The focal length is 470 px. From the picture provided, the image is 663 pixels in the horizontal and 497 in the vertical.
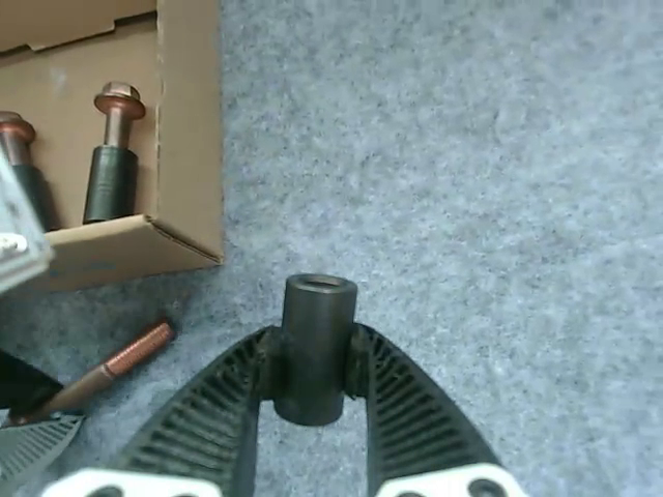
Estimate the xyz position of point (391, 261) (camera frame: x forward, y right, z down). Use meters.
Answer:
(0.179, 0.018, 0.005)

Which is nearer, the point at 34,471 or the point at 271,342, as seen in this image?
the point at 271,342

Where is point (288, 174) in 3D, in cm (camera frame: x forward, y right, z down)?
(19.9, -2.3, -3.2)

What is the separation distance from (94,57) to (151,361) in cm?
15.7

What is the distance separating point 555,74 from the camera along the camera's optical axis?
0.612 ft

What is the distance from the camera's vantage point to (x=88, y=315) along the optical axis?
0.656ft

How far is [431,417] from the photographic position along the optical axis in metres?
0.092

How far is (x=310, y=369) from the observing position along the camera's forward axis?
115mm

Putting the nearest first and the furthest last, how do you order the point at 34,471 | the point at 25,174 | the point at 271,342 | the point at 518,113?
the point at 271,342 < the point at 34,471 < the point at 518,113 < the point at 25,174

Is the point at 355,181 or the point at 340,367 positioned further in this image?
the point at 355,181

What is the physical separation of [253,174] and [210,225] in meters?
0.031

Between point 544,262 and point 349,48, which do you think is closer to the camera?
point 544,262

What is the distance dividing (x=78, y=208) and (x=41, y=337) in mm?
58

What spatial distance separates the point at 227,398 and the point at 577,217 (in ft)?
0.453

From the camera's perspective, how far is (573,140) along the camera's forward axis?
178 mm

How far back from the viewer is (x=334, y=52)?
21.1 cm

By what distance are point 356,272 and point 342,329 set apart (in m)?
0.066

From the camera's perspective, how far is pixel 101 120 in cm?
22.4

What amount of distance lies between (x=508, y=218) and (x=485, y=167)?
0.074 ft

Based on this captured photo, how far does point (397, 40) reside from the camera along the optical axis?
205 mm

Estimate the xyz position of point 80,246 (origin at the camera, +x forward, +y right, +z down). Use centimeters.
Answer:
(15.5, -8.7, -0.1)

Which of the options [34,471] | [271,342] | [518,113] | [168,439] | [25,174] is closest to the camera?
[168,439]

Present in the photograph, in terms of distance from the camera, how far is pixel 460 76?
0.639 feet
